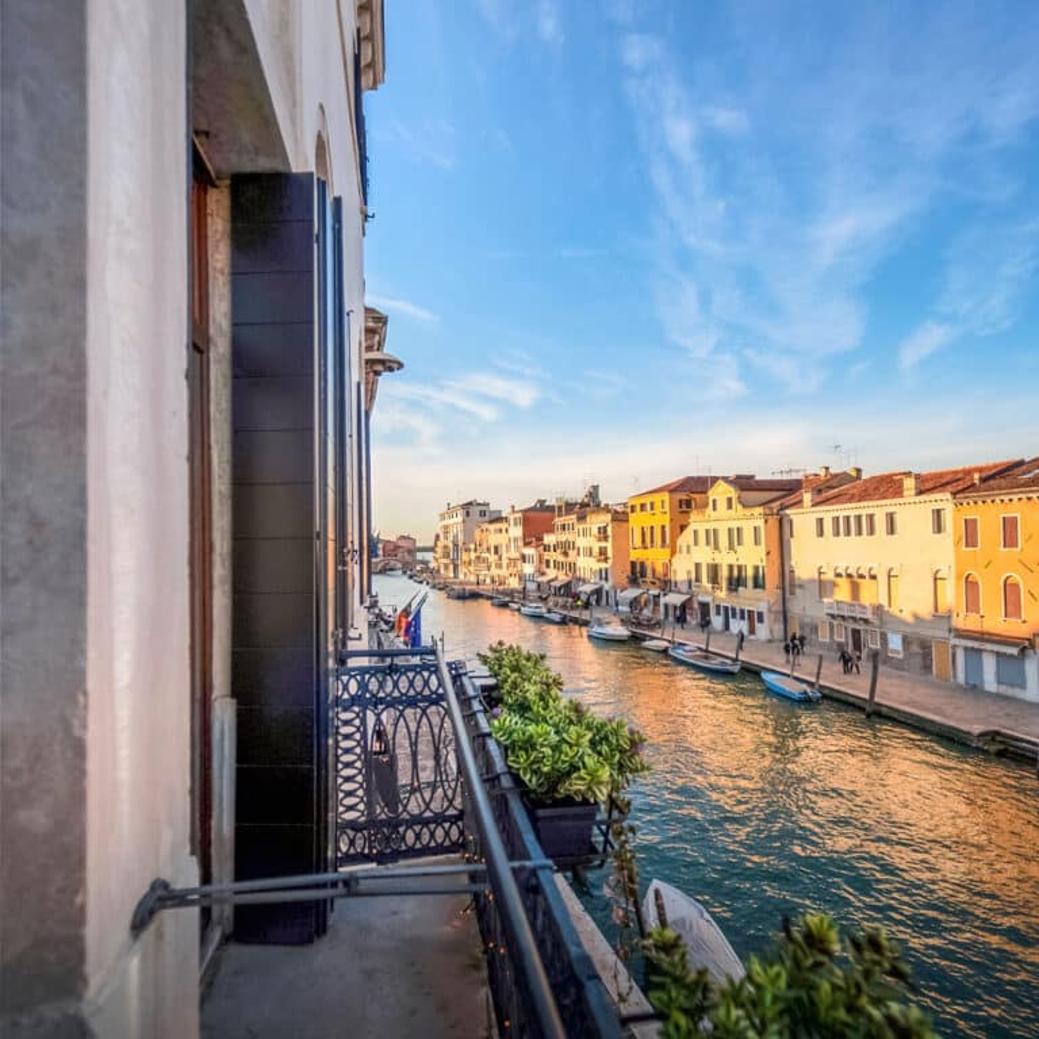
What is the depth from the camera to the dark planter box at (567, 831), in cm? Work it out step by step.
Edge pixels: (528, 813), (598, 813)
True size across the view ≈ 27.6 cm
Apparent size = 598 - 528 = 70 px
Focal length ≈ 660 px
Depth = focal length * true size / apparent size = 660 * 27.6 / 70 = 260.2 cm
